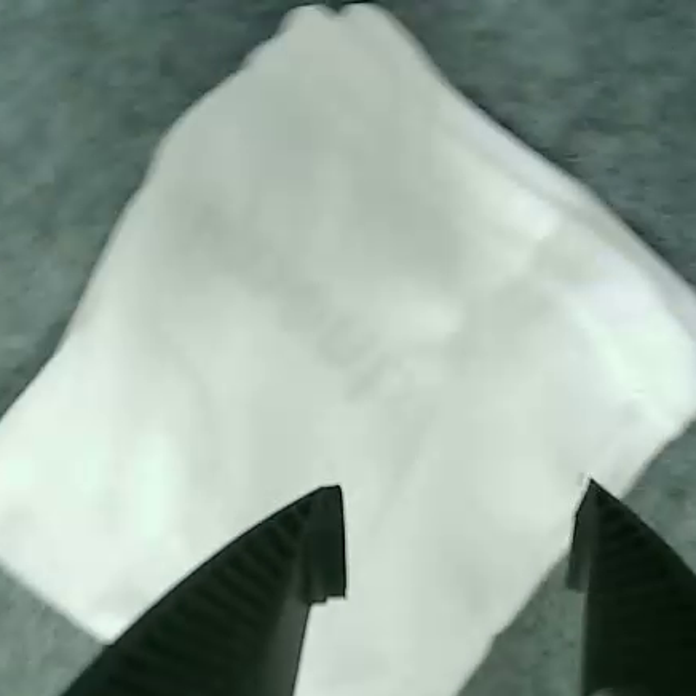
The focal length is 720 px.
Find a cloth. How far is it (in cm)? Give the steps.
Location: (351, 291)
Opposite edges: (116, 225), (537, 583)
Apparent span = √((537 − 116)² + (583 − 225)²) = 553 px
Actual span ≈ 16.2 cm
Distance from the camera = focal length × actual span / apparent span = 720 × 16.2 / 553 = 21.1 cm
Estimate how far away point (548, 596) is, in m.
0.218
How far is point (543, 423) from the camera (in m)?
0.205
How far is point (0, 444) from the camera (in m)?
0.223
